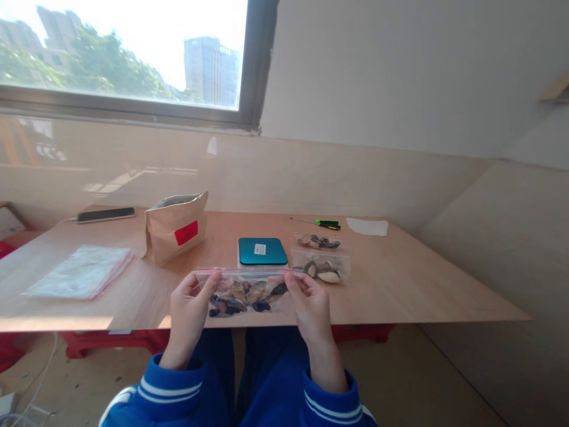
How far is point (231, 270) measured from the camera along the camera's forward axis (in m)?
0.285

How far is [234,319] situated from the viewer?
0.346 m

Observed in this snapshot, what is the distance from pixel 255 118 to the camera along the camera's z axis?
0.556m

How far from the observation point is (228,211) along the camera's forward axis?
2.465 ft

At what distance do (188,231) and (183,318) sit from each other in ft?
0.857

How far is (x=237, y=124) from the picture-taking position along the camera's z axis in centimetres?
55.7

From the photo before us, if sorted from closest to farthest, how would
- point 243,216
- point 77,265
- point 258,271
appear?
point 258,271, point 77,265, point 243,216

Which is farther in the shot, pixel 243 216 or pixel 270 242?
pixel 243 216

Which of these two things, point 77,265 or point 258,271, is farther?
point 77,265

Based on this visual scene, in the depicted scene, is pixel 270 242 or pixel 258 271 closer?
pixel 258 271

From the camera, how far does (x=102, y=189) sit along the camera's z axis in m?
1.994

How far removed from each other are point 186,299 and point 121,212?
580 millimetres

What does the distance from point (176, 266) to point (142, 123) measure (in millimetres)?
550

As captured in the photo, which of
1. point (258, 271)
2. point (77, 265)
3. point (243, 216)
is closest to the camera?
point (258, 271)

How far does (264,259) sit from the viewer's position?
19.32 inches

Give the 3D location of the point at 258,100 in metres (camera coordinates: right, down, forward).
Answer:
(-0.075, -0.422, 0.531)

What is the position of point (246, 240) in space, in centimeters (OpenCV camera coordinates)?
(-11.5, 10.9, 55.1)

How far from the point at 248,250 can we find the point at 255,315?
0.665 ft

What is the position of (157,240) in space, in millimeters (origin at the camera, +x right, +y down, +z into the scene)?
(-290, 83, 388)

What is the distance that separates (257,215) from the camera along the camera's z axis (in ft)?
2.527

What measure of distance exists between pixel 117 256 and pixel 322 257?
53.7 centimetres

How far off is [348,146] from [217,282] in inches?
27.57

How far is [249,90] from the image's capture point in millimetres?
515
